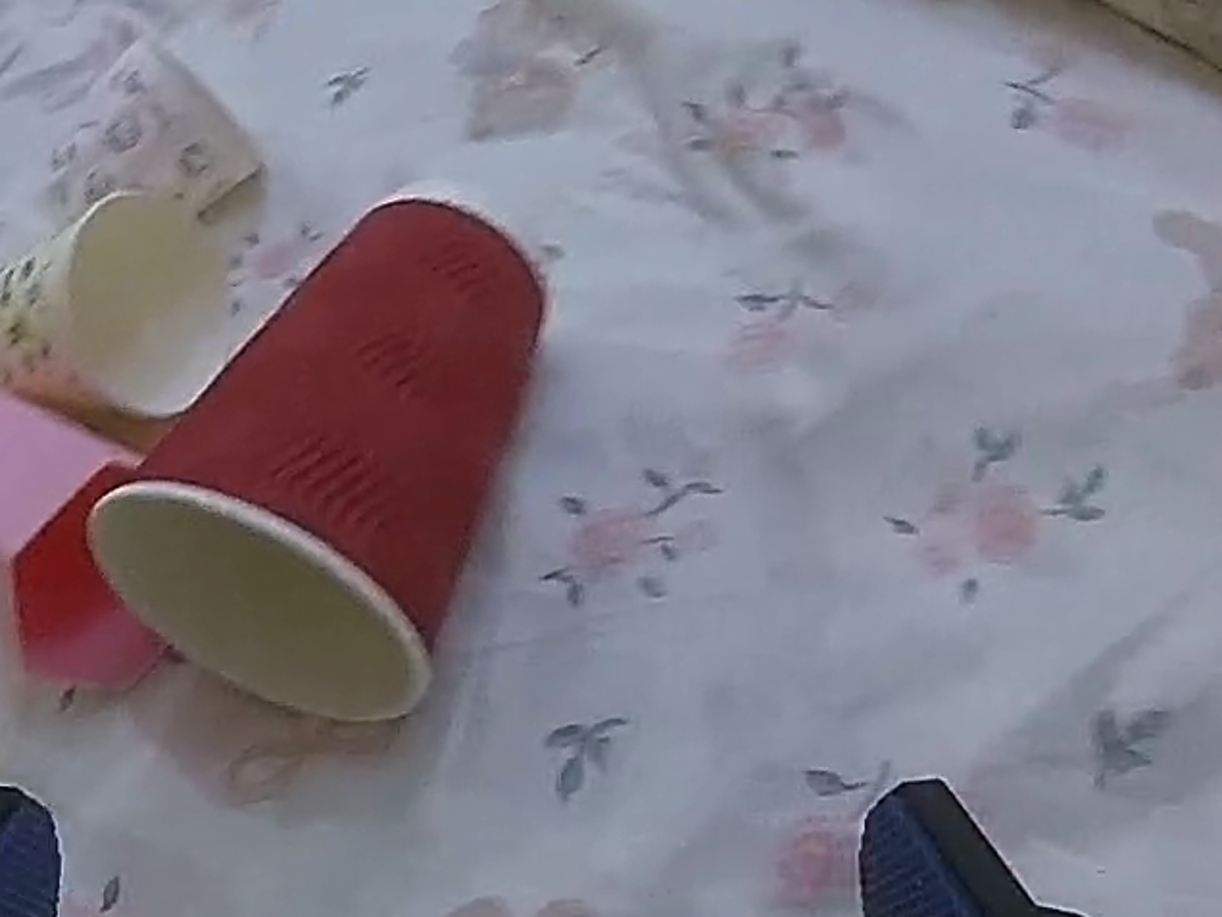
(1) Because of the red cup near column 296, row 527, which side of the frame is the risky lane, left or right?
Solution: left
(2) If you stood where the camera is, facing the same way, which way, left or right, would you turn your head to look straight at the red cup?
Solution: left
